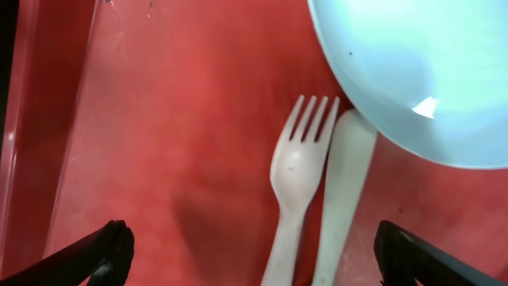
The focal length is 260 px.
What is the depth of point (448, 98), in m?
0.124
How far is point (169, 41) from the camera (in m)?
0.105
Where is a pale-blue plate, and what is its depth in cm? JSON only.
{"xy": [413, 71], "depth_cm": 11.7}
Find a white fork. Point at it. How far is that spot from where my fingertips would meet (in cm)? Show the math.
Where the fingertips would meet: at (252, 234), depth: about 9.5 cm
White fork: at (298, 175), depth: about 12.5 cm
Forward = object depth - fingertip depth = 12.5 - 9.5 = 3.0 cm
Right of the fingertips: about 2.2 cm
Down from the fingertips: about -1.9 cm
Distance = sqrt(forward^2 + right^2 + down^2) = sqrt(3.0^2 + 2.2^2 + (-1.9)^2) = 4.2 cm
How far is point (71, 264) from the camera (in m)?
0.065
